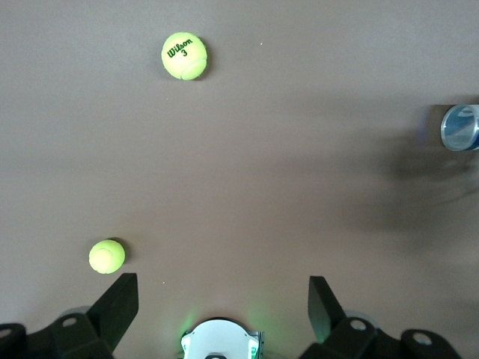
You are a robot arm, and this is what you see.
I need the width of the ball at [183, 52]. In centimeters, please. Leave out the unit.
Answer:
6.7
Report the depth value at the ball at [183, 52]. In centimeters, please. Leave out the unit.
Answer:
42.1
